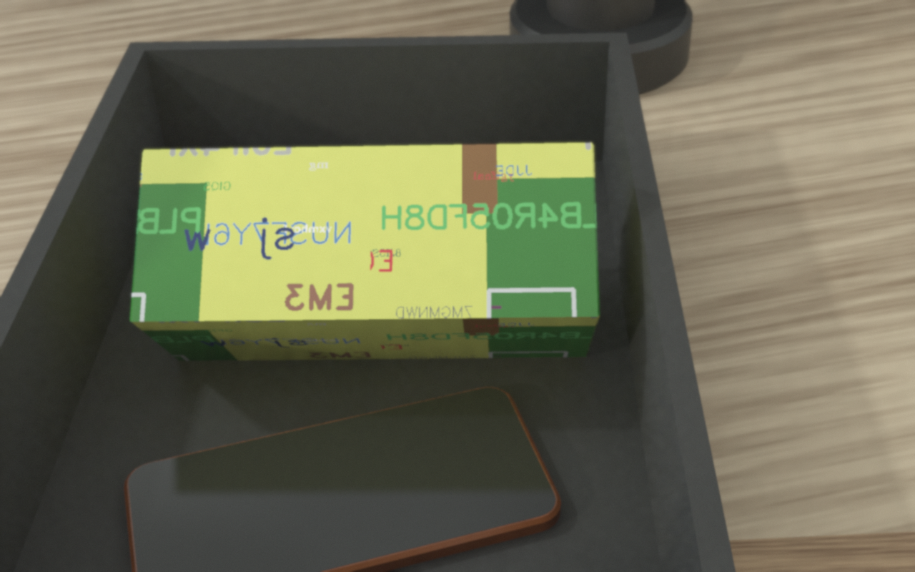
For this image, is the camera closer to the box located at 368,252 or not, when compared with the spot at 517,46? (Y/N)
=> Y
Guess how far the spot at 610,31 is from the lens.
=> 708 mm
Compare the depth of the spot at 96,86 and the spot at 755,241. Which is farther?
=> the spot at 96,86
Is the spot at 511,134 less than 300 mm away from where the picture was taken? (Y/N)
=> N
Measure how far the spot at 202,4 and the box located at 368,252 are from each other.
=> 433 mm
Calculate the distance from the spot at 517,46 to the spot at 163,275.
=> 236 mm
